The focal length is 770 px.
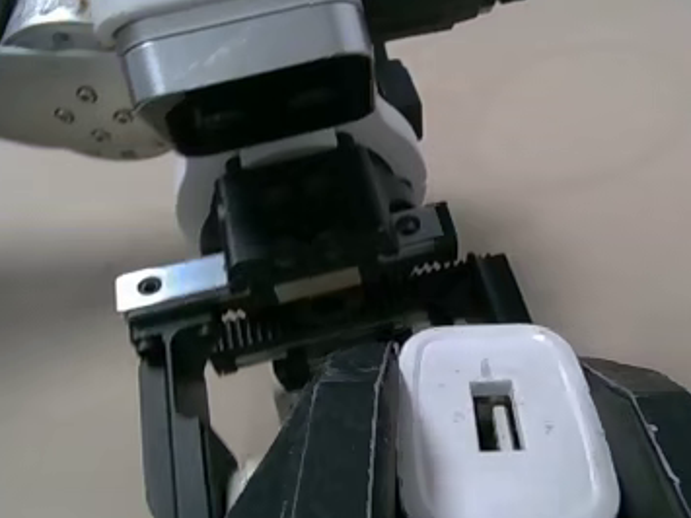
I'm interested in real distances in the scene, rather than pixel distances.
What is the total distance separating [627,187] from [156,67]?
213mm

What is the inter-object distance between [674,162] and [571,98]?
7.2cm

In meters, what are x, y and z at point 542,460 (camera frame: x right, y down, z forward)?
(0.020, 0.020, 0.075)

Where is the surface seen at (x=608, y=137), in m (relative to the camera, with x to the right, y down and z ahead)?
(0.112, -0.052, 0.321)

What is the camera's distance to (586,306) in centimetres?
23.4

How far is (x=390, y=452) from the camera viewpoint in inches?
2.80

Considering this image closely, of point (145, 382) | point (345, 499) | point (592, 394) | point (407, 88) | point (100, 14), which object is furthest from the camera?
point (407, 88)

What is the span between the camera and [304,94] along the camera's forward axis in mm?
140

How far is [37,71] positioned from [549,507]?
21.0cm

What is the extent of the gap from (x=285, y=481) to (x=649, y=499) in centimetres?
3.3

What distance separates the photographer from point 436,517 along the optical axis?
2.79 inches

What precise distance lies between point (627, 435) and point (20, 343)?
9.55 inches

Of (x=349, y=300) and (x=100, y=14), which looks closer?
(x=100, y=14)

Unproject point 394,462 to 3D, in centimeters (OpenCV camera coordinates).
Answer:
(0.5, 1.9, 7.2)

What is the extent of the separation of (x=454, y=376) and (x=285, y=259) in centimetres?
7.8

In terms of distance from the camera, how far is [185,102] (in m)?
0.13

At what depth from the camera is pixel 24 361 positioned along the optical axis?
265mm

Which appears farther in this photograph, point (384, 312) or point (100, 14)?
point (384, 312)

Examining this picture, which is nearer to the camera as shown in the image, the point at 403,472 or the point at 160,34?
the point at 403,472

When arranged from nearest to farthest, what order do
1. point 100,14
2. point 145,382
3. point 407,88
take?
point 100,14, point 145,382, point 407,88

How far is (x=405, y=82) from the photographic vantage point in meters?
0.21

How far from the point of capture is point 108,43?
0.13 meters

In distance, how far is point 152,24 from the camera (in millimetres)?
122
